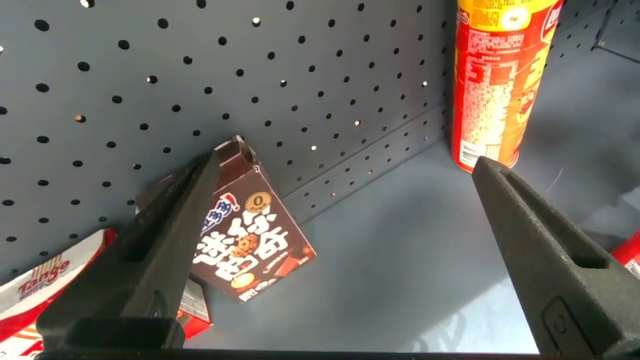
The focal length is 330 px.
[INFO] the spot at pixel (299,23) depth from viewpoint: 234 mm
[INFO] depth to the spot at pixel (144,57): 202 mm
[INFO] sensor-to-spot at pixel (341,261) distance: 342 mm
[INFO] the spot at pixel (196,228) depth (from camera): 104 mm
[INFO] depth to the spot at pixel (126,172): 248 mm
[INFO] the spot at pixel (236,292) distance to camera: 330 mm
